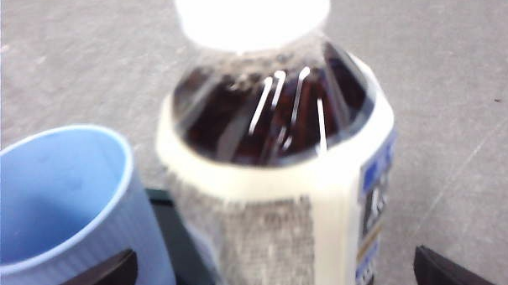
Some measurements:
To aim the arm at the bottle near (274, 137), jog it 0 cm left and 5 cm up.
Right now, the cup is 15 cm from the gripper tips.
